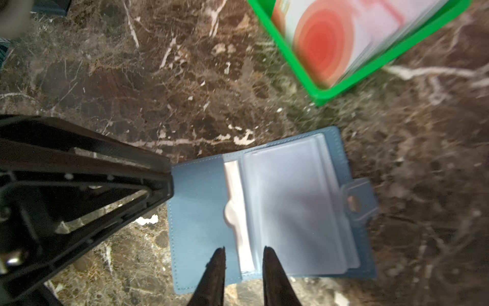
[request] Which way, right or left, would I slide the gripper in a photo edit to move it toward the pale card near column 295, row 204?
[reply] right
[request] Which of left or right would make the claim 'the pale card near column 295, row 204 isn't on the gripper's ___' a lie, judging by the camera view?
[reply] right
